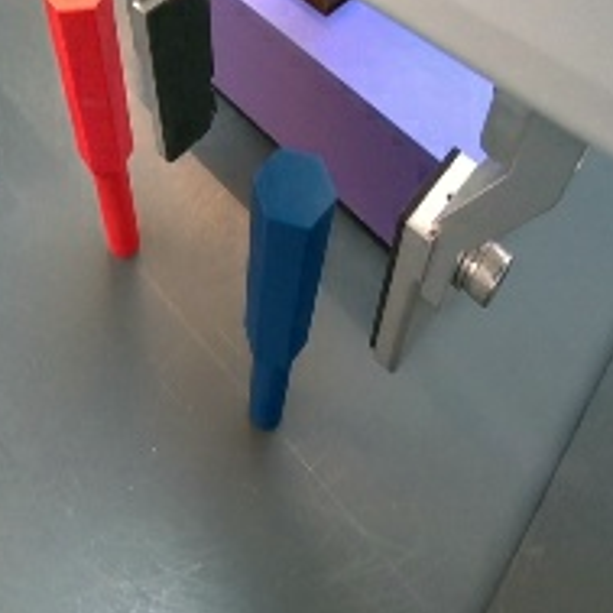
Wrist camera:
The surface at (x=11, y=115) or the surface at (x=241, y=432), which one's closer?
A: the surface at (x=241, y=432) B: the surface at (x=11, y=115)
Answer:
A
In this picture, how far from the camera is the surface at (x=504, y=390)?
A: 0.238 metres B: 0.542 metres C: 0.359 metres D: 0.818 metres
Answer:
A
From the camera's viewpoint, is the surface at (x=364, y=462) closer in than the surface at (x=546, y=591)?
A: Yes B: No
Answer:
B
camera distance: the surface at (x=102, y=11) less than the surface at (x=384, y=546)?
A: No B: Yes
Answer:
B
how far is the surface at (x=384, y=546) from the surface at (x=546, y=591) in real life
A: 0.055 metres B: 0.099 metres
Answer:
A
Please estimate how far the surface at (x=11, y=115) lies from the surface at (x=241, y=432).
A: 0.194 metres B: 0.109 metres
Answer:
A
